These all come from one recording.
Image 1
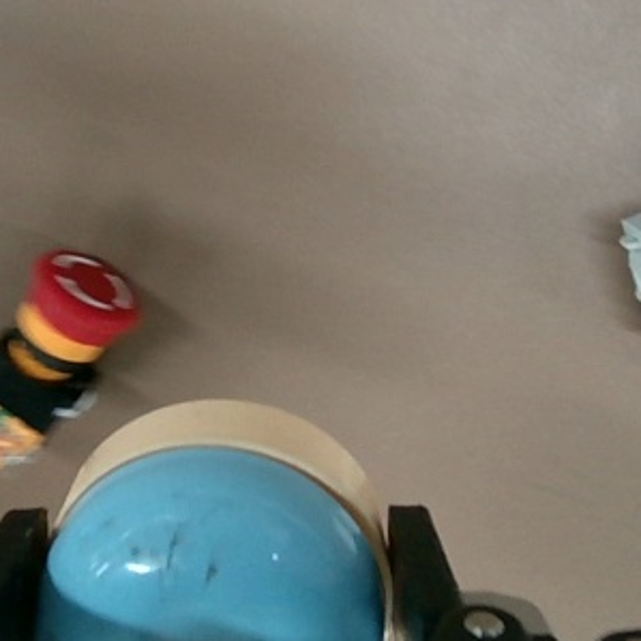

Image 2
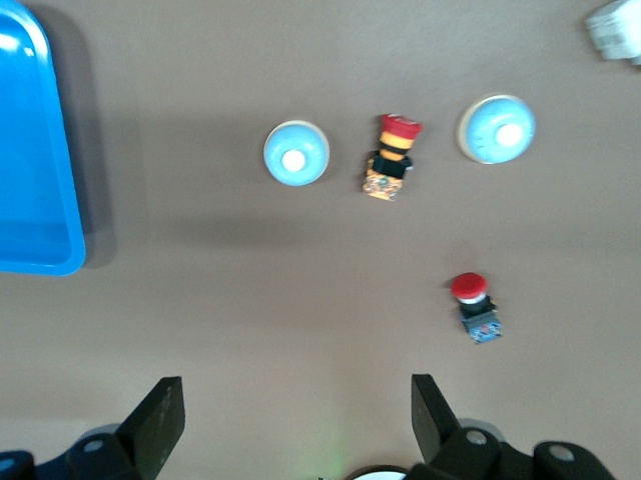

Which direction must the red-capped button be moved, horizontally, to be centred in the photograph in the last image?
Left

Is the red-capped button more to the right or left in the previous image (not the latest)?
Left

